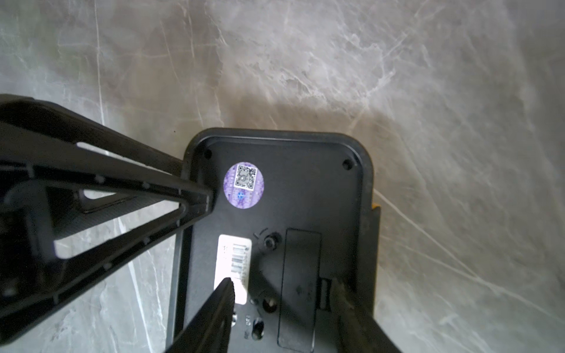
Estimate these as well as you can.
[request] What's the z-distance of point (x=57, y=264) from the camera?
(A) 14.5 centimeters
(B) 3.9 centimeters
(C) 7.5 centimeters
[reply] C
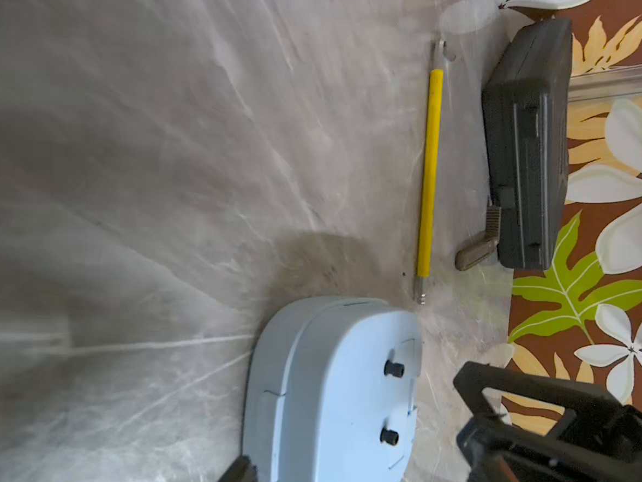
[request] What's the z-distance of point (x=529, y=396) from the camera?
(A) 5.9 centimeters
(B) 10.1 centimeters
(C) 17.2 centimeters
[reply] C
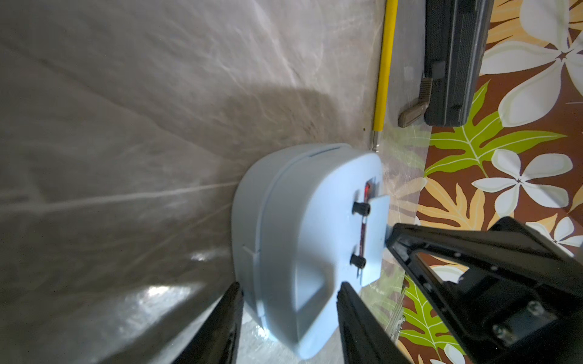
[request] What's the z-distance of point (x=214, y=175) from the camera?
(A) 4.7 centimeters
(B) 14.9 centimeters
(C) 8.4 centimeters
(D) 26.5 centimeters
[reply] C
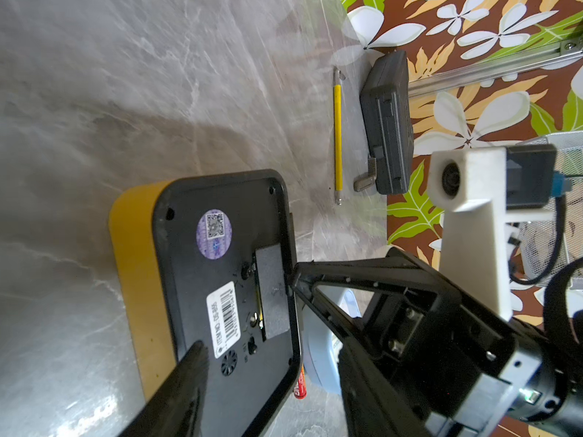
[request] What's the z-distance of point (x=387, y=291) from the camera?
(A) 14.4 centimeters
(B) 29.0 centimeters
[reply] A
